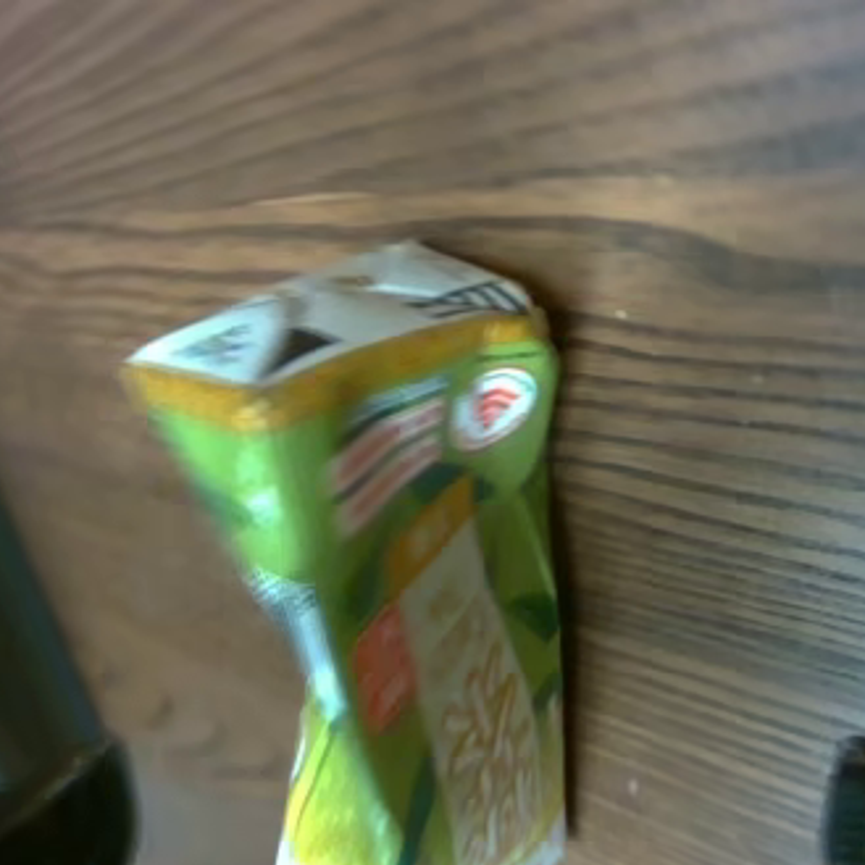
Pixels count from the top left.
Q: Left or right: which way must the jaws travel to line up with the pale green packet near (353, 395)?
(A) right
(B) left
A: B
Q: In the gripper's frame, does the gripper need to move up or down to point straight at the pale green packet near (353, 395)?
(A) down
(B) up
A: B
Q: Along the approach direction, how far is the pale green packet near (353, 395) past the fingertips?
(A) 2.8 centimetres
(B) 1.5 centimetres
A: A
